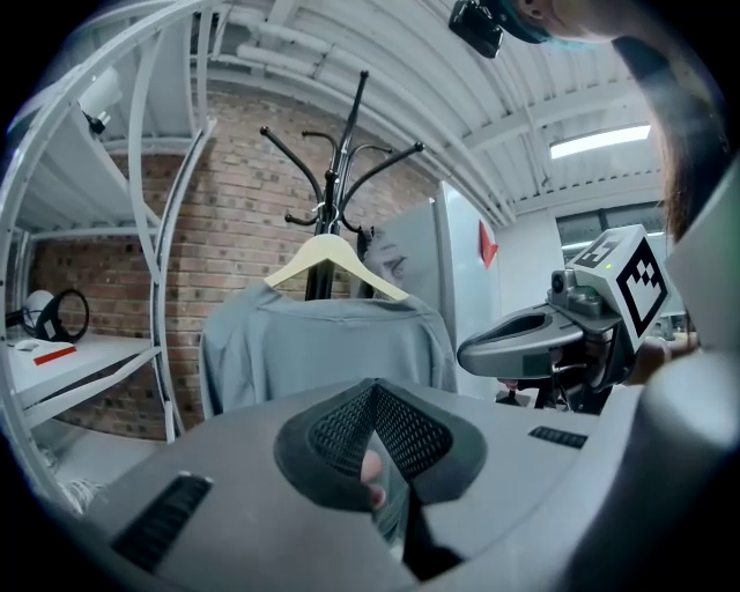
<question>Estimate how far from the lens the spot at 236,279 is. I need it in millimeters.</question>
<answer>628 mm</answer>
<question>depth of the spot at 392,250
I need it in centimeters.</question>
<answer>39.5 cm</answer>
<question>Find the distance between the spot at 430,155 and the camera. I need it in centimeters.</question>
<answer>133.0 cm</answer>
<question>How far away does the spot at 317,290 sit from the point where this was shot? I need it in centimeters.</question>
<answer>34.9 cm</answer>
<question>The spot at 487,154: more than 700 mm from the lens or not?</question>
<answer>yes</answer>
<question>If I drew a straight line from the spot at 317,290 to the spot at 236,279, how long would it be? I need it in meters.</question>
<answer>0.539 m</answer>
